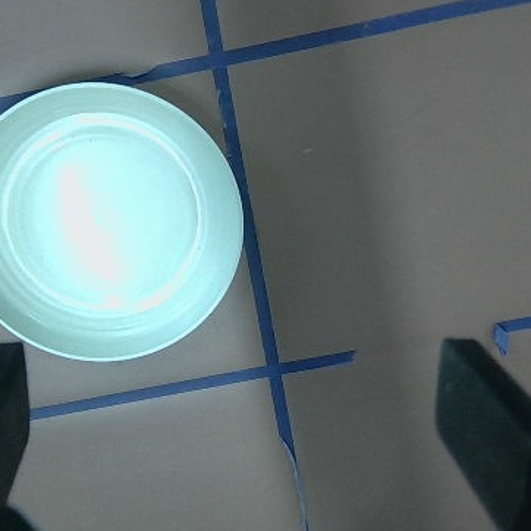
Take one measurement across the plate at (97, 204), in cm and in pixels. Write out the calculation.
Physical size ≈ 19.6 cm
Opposite edges: (97, 84), (97, 360)
Apparent size = 360 - 84 = 276 px
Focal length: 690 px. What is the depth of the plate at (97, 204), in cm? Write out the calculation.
Depth = focal length × physical size / apparent size = 690 × 19.6 / 276 = 49.0 cm
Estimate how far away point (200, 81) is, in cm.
46.2
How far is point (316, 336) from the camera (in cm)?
51.3
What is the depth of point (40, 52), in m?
0.46
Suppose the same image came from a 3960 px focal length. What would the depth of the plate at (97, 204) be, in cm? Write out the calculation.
Depth = focal length × physical size / apparent size = 3960 × 19.6 / 276 = 281.2 cm
